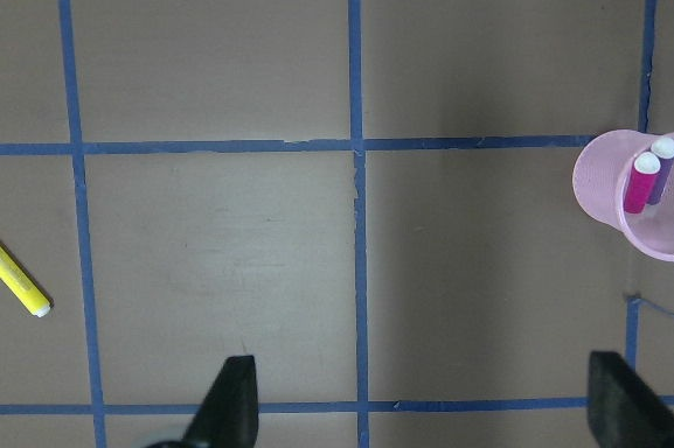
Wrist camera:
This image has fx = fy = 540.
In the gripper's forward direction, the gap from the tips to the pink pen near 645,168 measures 20.4 cm.
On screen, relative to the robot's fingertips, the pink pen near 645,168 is higher.
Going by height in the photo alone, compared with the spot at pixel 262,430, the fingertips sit higher.
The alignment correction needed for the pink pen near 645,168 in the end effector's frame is 16.3 cm to the right and 3.6 cm up.
